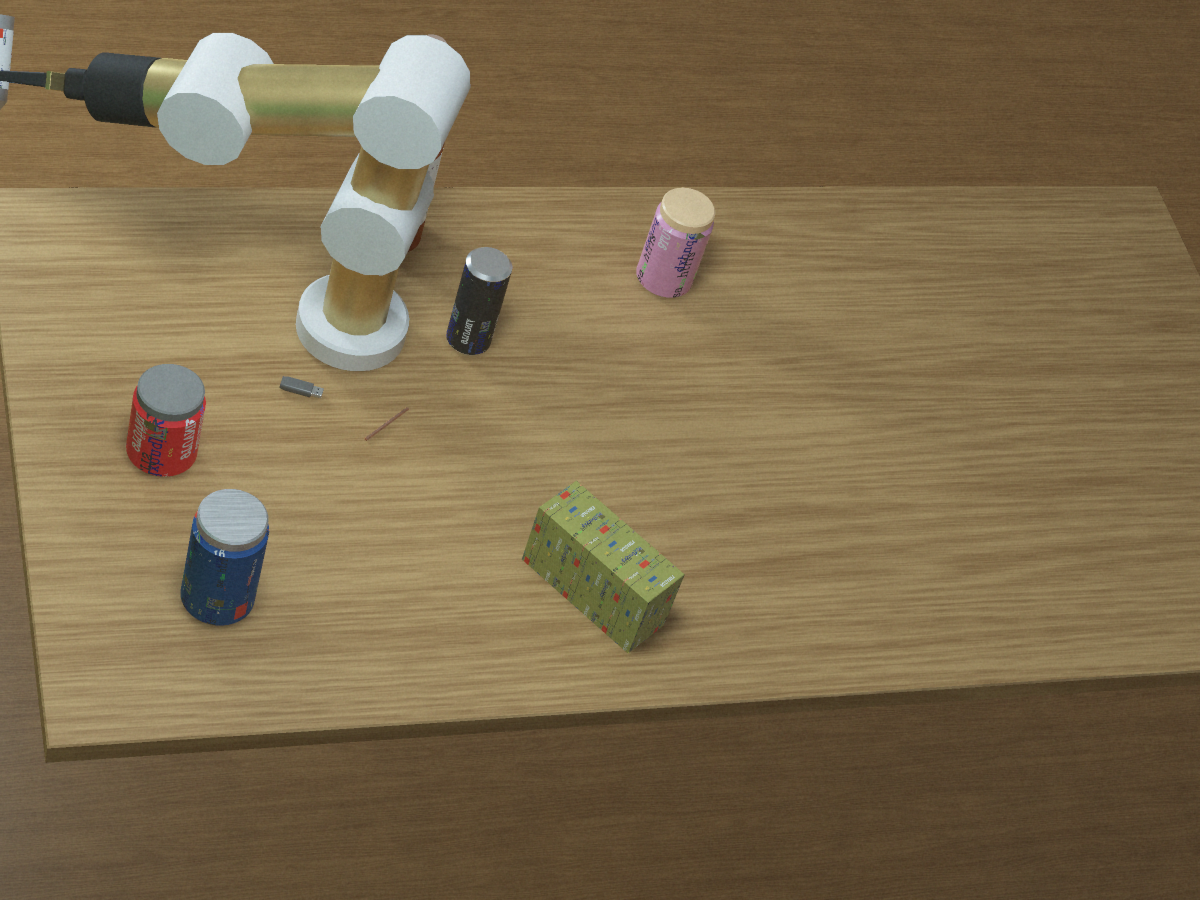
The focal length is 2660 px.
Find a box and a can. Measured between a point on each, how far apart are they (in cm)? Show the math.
Box: pixel (602, 566), depth ≈ 280.2 cm
Can: pixel (479, 300), depth ≈ 299.7 cm
Gap in the image plane ≈ 32.3 cm
Depth gap = 299.7 - 280.2 = 19.5 cm
Straight-line distance = √(gap in the image plane² + depth gap²) = √(32.3² + 19.5²) = 37.7 cm
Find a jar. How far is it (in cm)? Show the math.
Position in the image: (676, 242)
Edge pixels: (657, 294), (694, 190)
Apparent size = √((694 - 657)² + (294 - 190)²) = 110 px
True size ≈ 13.5 cm
Depth = focal length · true size / apparent size = 2660 · 13.5 / 110 = 326.5 cm
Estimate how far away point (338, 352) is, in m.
2.99
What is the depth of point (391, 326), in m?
3.03
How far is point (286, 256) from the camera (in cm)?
310.7
